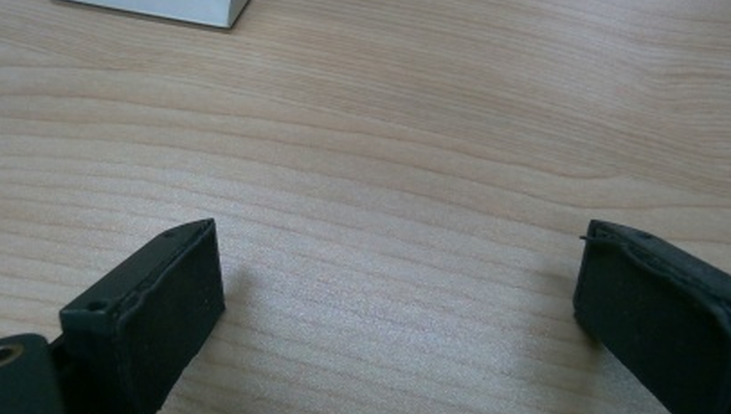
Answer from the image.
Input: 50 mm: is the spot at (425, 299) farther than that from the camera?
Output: Yes
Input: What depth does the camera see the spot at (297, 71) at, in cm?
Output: Roughly 13.4 cm.
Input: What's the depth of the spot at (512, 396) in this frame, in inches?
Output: 3.5 in from the camera.
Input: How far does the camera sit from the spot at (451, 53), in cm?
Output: Estimated at 13.8 cm.
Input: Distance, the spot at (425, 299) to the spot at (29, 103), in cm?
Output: About 14.2 cm, straight-line.
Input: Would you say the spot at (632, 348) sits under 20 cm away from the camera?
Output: Yes
